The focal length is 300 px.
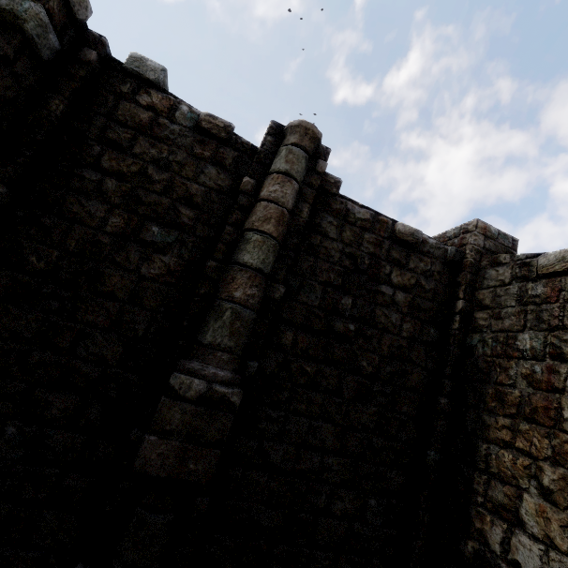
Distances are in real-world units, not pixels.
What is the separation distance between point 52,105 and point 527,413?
861cm

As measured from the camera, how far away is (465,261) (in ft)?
21.7

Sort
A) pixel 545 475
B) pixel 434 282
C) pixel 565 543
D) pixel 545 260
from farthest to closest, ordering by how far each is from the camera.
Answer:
1. pixel 434 282
2. pixel 545 260
3. pixel 545 475
4. pixel 565 543

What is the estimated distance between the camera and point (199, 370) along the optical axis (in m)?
4.12

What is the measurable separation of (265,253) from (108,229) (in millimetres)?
2535

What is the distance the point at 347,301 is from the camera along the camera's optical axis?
19.1 ft

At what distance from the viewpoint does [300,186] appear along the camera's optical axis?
5537mm

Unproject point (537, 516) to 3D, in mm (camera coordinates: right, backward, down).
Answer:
(3362, -4007, 3095)

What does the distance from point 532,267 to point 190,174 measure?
634 centimetres

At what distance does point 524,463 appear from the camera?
172 inches

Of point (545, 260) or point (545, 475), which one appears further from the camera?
point (545, 260)

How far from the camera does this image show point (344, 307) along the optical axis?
579 cm

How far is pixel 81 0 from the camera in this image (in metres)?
4.47

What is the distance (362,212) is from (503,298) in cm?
313

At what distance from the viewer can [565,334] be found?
4559 millimetres

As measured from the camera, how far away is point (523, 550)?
13.1ft

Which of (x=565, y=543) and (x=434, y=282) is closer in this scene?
(x=565, y=543)

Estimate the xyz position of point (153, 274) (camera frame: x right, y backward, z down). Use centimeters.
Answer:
(-213, -484, -16)

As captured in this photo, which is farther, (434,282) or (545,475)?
(434,282)

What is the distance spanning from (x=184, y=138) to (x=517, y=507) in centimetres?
779

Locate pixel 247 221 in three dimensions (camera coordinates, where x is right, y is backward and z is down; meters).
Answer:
(-0.62, -5.09, -1.06)

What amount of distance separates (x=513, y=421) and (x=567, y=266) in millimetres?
2612

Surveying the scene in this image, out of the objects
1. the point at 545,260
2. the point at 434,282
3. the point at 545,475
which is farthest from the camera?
the point at 434,282
